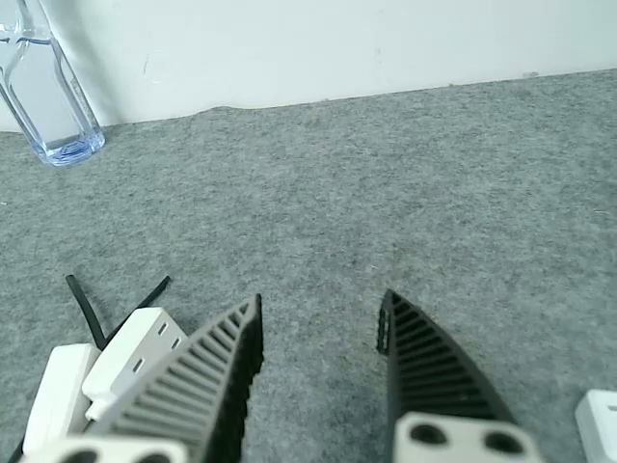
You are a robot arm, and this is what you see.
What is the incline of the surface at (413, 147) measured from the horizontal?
0 degrees
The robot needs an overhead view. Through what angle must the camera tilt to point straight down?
48 degrees
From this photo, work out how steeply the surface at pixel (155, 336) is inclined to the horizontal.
68 degrees
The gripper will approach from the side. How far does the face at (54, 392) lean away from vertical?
79 degrees
